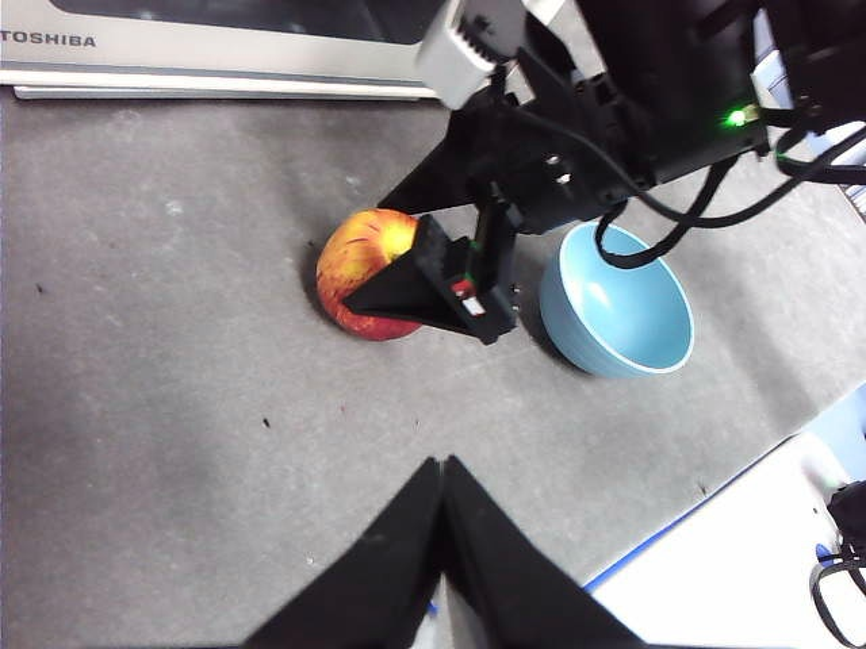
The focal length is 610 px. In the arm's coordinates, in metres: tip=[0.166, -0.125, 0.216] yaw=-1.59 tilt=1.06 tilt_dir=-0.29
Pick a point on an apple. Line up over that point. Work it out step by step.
Apple: at (364, 256)
Spot straight below the gripper: (244, 641)
Error right in the picture ≈ 0.015 m
Error up in the picture ≈ 0.172 m
Picture right, in the arm's axes = (cos(yaw), sin(yaw)) = (cos(-1.59), sin(-1.59)) = (-0.019, -1.000)
Picture up, in the arm's axes = (-sin(yaw), cos(yaw)) = (1.000, -0.019)
Move = error right × picture right + error up × picture up = 0.015 × (-0.019, -1.000) + 0.172 × (1.000, -0.019) = (0.172, -0.018) m
Target = tip + move = (0.166, -0.125) + (0.172, -0.018) = (0.338, -0.143) m
Length of the move = √(0.172² + (-0.018)²) = 0.173 m
Lined up before moving (within 0.02 m)? 0.173 ≥ 0.02, so no
